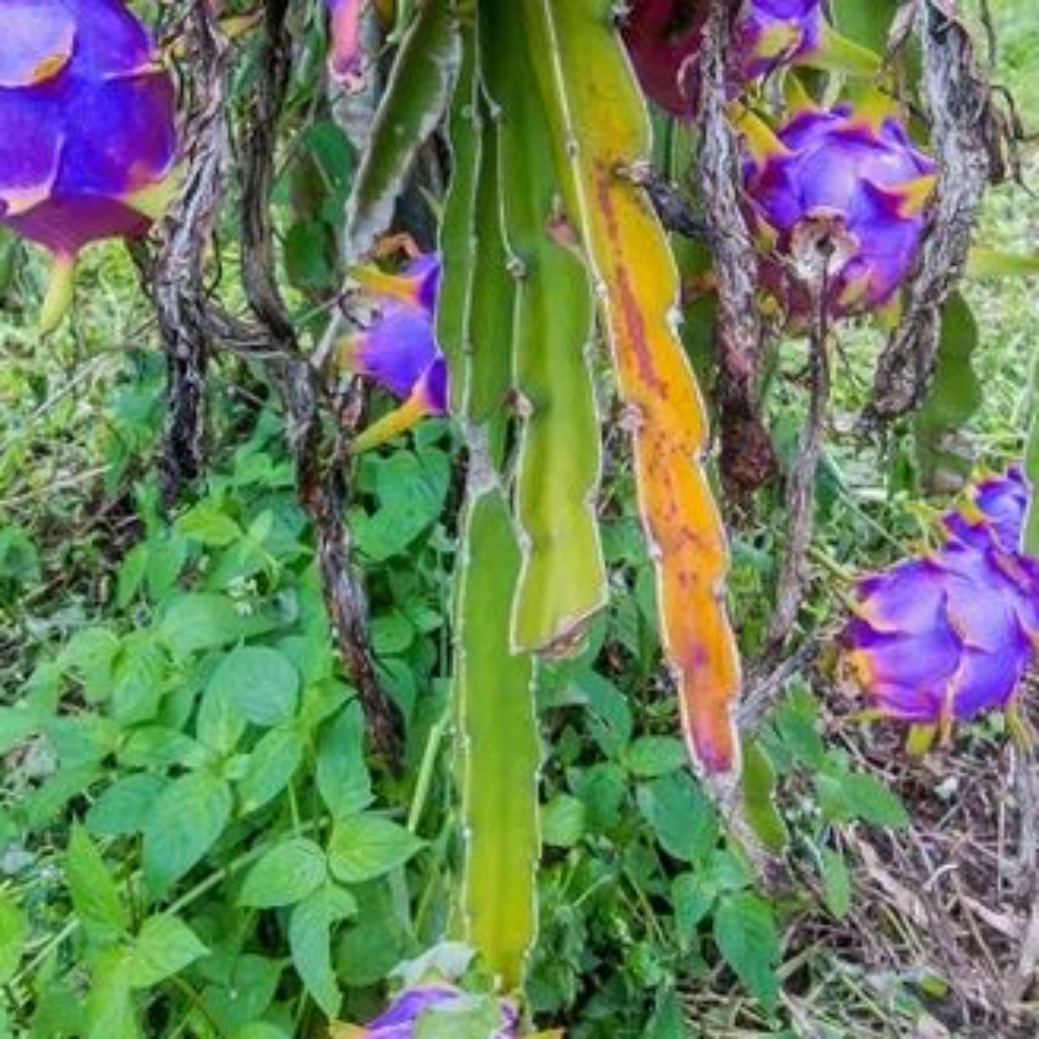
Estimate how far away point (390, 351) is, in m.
0.84
